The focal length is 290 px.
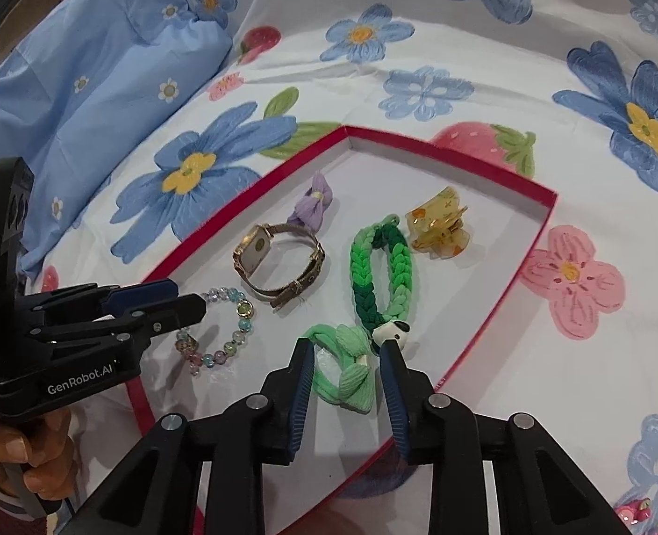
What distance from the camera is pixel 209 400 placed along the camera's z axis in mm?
157

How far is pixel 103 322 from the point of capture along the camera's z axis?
0.345ft

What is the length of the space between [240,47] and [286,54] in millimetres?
164

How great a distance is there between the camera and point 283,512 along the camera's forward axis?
0.11 meters

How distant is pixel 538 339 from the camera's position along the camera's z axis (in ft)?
0.40

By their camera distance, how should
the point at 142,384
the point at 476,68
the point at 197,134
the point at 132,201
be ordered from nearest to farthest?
the point at 142,384 < the point at 476,68 < the point at 132,201 < the point at 197,134

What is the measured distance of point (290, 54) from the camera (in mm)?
394

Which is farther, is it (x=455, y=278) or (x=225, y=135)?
(x=225, y=135)

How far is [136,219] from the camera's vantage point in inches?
12.06

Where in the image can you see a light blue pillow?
[104, 69]

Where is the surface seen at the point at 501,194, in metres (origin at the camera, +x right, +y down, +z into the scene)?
(0.127, -0.055, 0.181)

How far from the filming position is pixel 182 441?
0.06 meters

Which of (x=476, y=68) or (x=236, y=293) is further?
(x=476, y=68)

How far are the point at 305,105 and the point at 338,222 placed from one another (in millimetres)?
213

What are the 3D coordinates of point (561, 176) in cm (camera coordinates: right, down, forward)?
(18.8, -7.6, 16.9)

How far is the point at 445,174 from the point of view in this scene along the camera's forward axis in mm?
212

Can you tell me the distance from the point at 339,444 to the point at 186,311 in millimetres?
112

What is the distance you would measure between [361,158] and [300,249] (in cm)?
11.5
